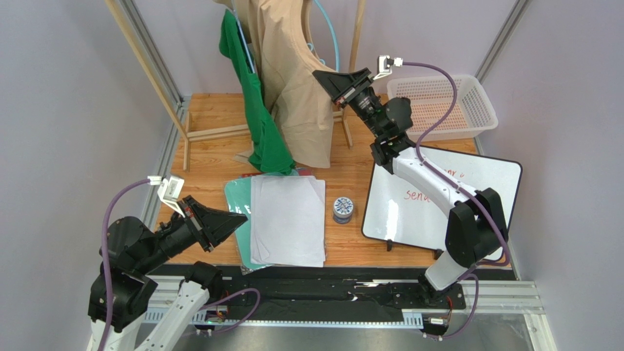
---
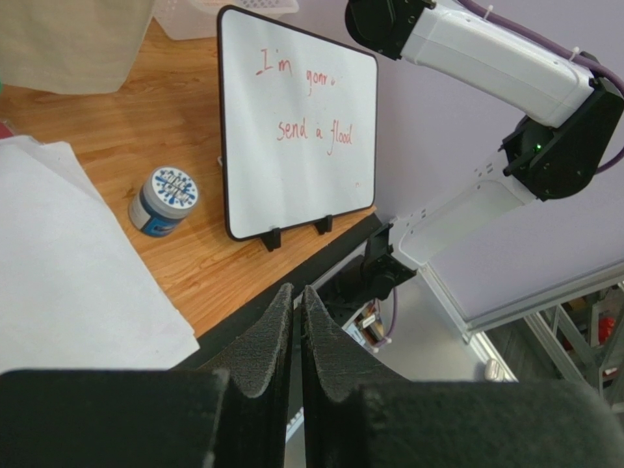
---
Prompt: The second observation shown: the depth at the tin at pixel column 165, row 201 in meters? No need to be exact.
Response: Roughly 0.48m from the viewpoint.

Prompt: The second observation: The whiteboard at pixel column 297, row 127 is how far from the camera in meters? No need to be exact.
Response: About 0.65m from the camera.

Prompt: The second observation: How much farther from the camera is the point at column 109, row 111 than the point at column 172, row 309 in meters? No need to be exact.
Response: Around 0.09m, I think.

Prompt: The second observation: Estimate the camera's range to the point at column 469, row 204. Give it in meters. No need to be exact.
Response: Close to 0.52m.

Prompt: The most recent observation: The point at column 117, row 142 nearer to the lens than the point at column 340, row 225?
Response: yes

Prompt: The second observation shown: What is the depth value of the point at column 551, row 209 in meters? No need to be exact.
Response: It's roughly 0.79m from the lens.

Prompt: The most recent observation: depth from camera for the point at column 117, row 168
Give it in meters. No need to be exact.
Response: I'd say 0.54m.

